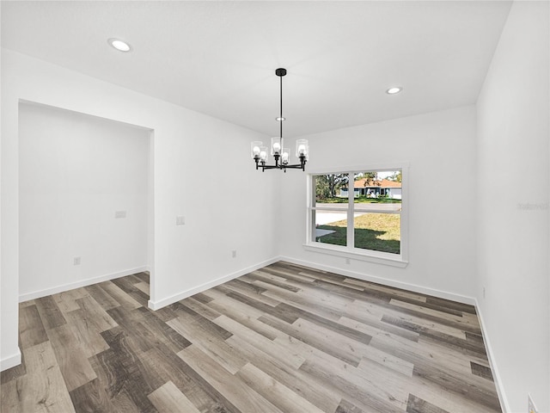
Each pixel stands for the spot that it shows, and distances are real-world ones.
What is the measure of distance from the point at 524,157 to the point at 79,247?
5.24 meters

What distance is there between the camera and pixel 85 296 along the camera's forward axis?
11.0 ft

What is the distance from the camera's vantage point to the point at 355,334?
8.20ft

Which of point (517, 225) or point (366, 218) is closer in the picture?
point (517, 225)

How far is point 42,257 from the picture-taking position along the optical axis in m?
3.32

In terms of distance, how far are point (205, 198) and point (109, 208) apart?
186 cm

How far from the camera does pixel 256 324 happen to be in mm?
2664

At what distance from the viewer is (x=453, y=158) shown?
3.22 meters

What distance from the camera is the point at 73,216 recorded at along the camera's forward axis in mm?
3598

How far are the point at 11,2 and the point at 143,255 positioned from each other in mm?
3882

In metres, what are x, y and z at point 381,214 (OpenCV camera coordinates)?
(1.88, 0.14, 3.99)

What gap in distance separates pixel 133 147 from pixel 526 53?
16.6 ft

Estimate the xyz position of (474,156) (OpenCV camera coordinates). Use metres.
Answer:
(2.68, -0.67, 3.05)

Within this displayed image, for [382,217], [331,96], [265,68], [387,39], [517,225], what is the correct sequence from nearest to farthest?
[517,225] < [387,39] < [265,68] < [331,96] < [382,217]

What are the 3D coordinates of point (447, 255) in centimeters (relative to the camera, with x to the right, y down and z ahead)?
(250, 70, 329)

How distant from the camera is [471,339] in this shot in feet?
7.82

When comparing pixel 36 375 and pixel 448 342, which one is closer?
pixel 36 375

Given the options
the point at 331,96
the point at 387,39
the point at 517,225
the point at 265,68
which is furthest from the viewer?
the point at 331,96

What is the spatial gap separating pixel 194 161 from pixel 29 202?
234 centimetres

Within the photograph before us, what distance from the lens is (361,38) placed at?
1.79 metres

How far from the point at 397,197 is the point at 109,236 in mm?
5030

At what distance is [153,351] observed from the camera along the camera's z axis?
2.19 metres

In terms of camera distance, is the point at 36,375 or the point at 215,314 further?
the point at 215,314
